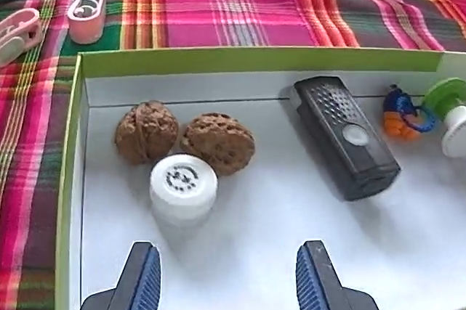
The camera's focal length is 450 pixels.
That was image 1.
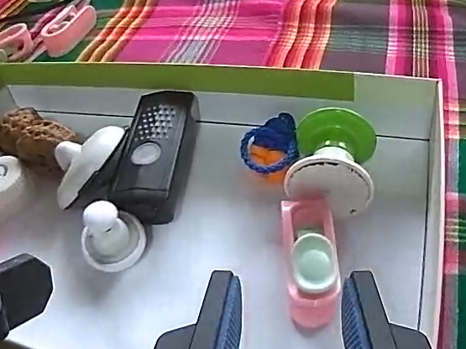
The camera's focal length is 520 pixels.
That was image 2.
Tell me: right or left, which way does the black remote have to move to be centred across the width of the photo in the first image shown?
Left
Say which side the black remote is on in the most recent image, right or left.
Left
